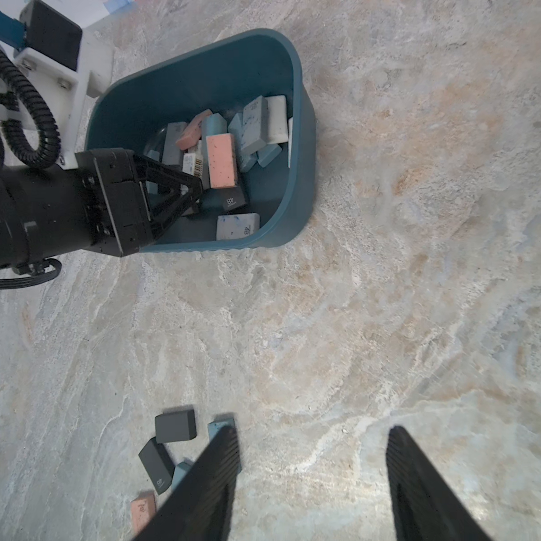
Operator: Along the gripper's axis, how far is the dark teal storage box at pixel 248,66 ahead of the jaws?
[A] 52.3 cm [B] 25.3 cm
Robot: [B]
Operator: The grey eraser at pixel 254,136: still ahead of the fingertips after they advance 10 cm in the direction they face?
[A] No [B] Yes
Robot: [B]
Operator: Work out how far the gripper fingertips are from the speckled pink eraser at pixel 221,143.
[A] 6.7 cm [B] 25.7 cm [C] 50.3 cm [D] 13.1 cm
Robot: [B]
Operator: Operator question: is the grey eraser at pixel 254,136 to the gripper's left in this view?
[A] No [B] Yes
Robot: [B]
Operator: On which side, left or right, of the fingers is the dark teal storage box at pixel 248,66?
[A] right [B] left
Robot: [B]
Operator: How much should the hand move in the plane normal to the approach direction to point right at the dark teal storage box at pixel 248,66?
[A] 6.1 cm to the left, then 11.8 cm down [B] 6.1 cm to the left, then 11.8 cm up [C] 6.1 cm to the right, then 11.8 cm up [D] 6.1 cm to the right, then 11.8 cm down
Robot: [B]
